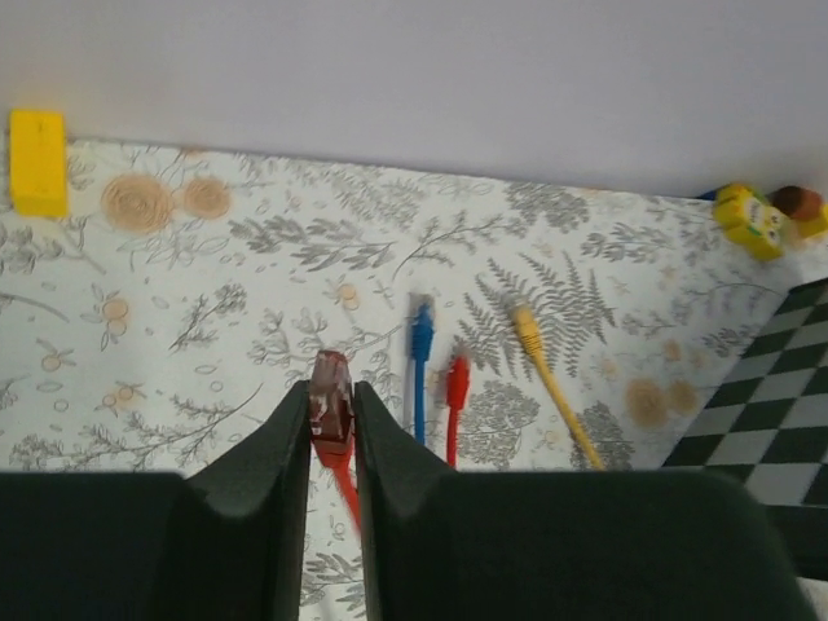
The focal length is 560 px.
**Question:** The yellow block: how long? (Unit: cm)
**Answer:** 5.6 cm

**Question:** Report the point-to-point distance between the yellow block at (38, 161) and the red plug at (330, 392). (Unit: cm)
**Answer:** 24.0 cm

